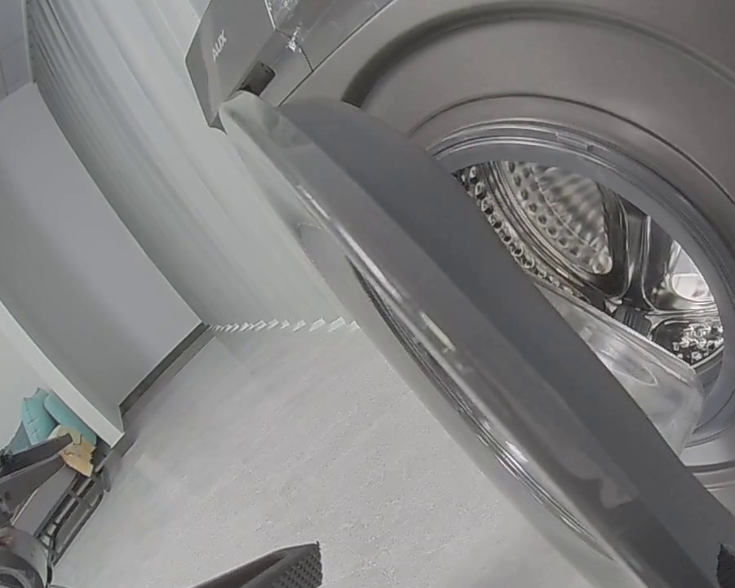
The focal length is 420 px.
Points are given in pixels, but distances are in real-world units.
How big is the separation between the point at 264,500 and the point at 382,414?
0.452 metres

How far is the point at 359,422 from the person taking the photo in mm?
1258

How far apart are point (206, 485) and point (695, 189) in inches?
70.06

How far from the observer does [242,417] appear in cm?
185.9

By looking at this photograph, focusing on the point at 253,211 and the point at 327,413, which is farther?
the point at 253,211

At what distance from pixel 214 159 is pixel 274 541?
1410 mm

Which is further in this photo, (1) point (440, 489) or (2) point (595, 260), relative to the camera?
(1) point (440, 489)

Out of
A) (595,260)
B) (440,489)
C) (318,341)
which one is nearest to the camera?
(595,260)

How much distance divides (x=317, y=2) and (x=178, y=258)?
3.165 m

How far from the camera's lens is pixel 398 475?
3.156 feet

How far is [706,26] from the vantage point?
117mm

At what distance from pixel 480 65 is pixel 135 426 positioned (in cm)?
348.2

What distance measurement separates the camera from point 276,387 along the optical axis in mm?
1874

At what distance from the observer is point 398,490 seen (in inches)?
36.08

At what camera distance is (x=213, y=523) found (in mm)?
1316

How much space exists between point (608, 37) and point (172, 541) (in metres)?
1.781

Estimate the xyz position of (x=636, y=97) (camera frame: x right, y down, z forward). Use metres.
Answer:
(0.118, -0.097, 0.163)

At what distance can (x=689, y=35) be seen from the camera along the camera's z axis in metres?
0.125

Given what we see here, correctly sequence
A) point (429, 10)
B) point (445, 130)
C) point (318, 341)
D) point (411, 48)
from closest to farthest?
point (429, 10), point (411, 48), point (445, 130), point (318, 341)

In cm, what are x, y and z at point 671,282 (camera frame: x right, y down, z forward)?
(41.8, -2.5, 49.2)

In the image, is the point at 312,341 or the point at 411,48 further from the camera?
the point at 312,341

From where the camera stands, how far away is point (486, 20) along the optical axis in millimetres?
192

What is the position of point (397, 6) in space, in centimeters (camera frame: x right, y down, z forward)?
(0.7, -16.0, 21.8)
